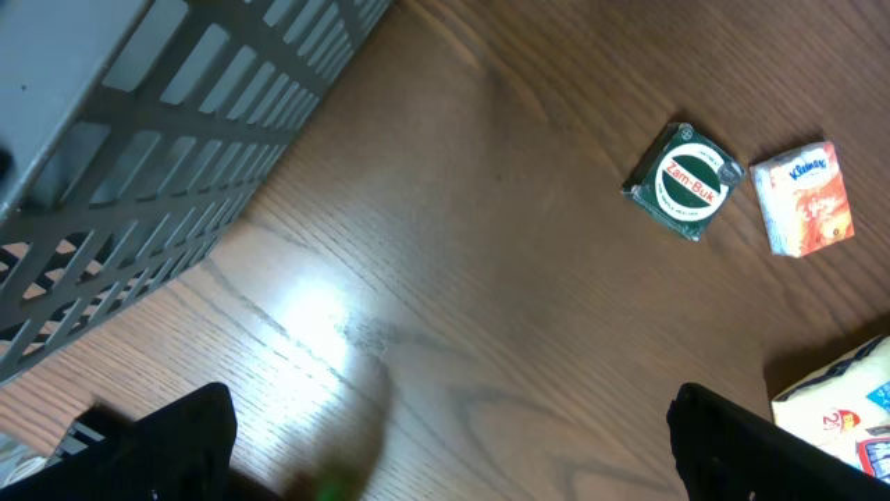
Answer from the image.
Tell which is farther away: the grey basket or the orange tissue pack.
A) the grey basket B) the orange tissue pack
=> B
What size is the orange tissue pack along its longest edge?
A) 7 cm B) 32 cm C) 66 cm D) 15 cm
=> A
